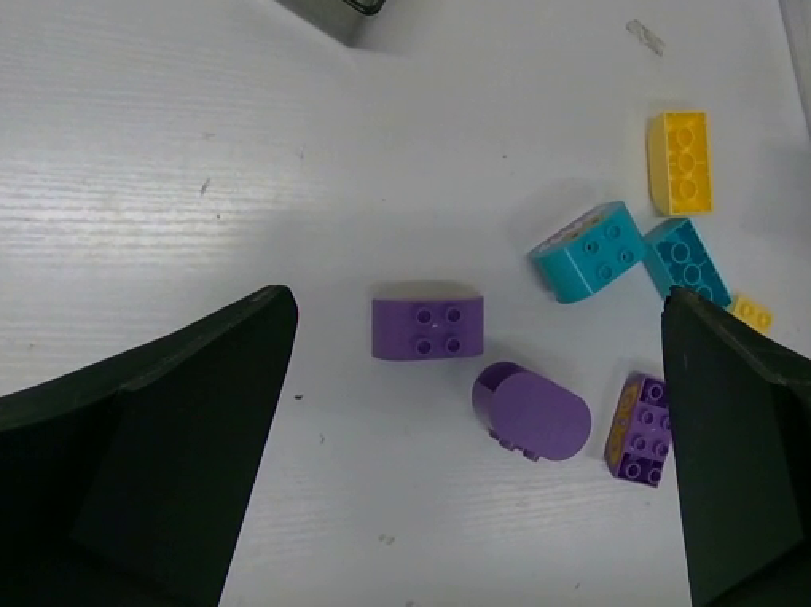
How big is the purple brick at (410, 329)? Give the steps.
True span ≈ 5.8 cm
Edge pixels: (372, 331), (481, 327)
Span in the image = sqrt((481 - 372)^2 + (331 - 327)^2) = 109 px
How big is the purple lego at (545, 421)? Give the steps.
True span ≈ 6.9 cm
Edge pixels: (473, 388), (586, 441)
Span in the image = sqrt((586 - 473)^2 + (441 - 388)^2) = 125 px
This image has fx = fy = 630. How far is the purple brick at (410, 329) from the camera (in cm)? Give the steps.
Distance from the camera = focal length * true span / span in the image = 630 * 5.8 / 109 = 33.5 cm
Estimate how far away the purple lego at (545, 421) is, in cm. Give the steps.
Distance from the camera = focal length * true span / span in the image = 630 * 6.9 / 125 = 34.8 cm
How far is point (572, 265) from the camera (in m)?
0.338
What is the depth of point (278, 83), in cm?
32.4
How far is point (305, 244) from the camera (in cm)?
32.8
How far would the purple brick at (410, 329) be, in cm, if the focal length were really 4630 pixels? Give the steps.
Distance from the camera = focal length * true span / span in the image = 4630 * 5.8 / 109 = 246.4 cm
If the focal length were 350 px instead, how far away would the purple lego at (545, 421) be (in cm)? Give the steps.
Distance from the camera = focal length * true span / span in the image = 350 * 6.9 / 125 = 19.3 cm
